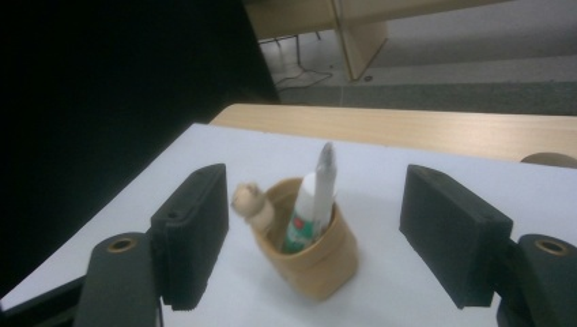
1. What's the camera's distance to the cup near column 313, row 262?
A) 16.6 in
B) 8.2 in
B
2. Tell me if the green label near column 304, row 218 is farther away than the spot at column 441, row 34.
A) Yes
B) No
B
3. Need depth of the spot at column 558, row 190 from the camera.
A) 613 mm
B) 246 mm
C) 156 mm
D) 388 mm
B
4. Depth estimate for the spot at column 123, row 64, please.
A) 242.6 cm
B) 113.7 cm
B
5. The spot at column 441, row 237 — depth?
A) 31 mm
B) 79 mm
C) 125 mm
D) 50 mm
B
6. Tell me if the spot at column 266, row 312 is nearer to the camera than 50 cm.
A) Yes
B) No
A
